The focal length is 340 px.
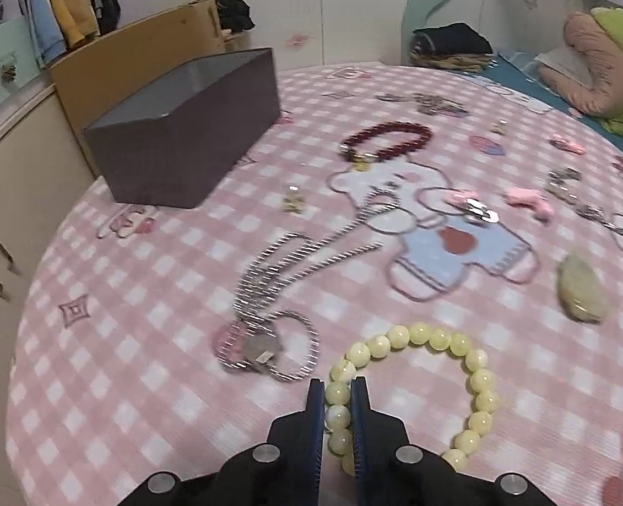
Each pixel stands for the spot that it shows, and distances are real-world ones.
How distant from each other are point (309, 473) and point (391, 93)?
1.113 ft

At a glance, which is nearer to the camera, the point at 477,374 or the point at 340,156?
the point at 477,374

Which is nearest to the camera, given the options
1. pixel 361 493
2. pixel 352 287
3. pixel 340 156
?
pixel 361 493

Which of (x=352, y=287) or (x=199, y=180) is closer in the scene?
(x=352, y=287)

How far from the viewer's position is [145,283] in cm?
17.3

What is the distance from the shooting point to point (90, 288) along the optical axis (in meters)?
0.177

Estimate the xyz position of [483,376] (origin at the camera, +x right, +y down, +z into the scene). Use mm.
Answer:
(67, 47, 115)

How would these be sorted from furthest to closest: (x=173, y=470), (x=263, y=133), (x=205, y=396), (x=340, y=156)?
(x=263, y=133) > (x=340, y=156) > (x=205, y=396) > (x=173, y=470)

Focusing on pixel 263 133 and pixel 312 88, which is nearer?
pixel 263 133

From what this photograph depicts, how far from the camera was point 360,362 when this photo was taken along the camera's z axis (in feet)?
0.416

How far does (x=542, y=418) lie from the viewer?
0.100 meters

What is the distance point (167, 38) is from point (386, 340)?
0.861 meters

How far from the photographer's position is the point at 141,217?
21.6 cm

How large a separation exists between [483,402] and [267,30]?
62.85 inches

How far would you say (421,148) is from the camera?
23.5cm

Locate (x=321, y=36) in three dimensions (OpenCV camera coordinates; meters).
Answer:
(0.024, -0.998, 1.332)

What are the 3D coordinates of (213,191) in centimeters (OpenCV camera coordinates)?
(-6.6, -4.2, 22.2)

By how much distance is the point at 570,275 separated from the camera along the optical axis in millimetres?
136

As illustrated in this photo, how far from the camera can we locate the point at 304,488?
6.2 centimetres

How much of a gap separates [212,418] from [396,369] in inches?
2.99

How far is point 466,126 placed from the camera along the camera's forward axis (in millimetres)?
261

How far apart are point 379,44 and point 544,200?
1549 mm

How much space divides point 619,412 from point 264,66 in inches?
12.58
